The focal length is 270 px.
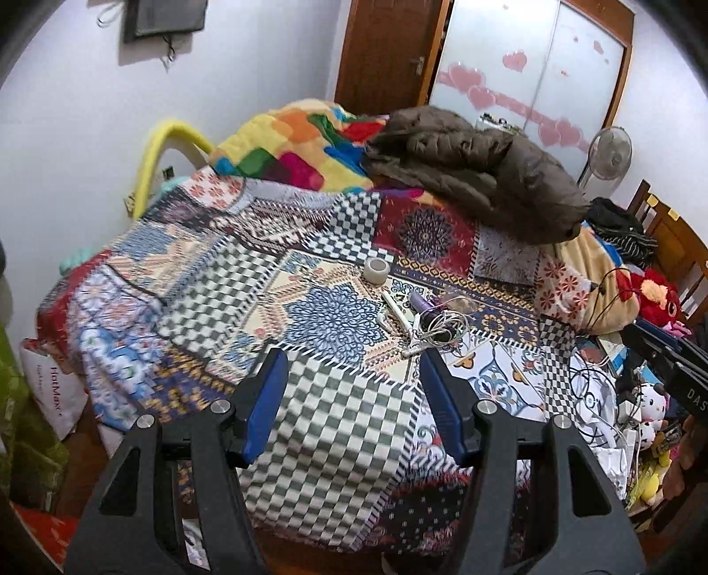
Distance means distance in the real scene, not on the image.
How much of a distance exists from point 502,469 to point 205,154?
160.5cm

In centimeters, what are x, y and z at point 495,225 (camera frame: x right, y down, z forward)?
(28.0, -12.0, 48.1)

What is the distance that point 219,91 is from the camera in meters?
1.050

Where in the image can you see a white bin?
[197, 544]

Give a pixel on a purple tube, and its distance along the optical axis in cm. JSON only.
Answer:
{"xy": [422, 303], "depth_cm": 37.1}

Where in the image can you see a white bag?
[53, 389]

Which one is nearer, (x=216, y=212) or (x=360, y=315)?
(x=360, y=315)

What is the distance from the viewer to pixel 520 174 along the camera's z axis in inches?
15.45

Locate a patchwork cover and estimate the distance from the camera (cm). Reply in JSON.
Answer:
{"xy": [212, 291], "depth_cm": 35.8}

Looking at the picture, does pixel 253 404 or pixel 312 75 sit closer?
pixel 253 404

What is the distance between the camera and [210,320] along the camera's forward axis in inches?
12.78

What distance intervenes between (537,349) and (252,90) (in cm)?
188.2

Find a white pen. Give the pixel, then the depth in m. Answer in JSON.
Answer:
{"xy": [398, 312], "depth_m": 0.368}

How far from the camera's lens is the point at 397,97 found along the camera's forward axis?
7.167 ft

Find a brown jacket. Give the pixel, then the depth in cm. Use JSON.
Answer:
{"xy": [478, 173], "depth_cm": 46.6}

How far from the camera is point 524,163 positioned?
38.8 cm

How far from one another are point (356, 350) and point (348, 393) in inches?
2.31

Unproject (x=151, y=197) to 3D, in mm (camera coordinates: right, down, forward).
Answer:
(-923, -399, 938)

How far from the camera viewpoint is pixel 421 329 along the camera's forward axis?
1.159 feet

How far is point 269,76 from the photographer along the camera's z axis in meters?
1.368

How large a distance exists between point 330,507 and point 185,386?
221 mm

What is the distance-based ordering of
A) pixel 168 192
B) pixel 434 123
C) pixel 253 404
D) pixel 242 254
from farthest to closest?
1. pixel 434 123
2. pixel 168 192
3. pixel 242 254
4. pixel 253 404

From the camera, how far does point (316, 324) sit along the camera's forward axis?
0.346 m
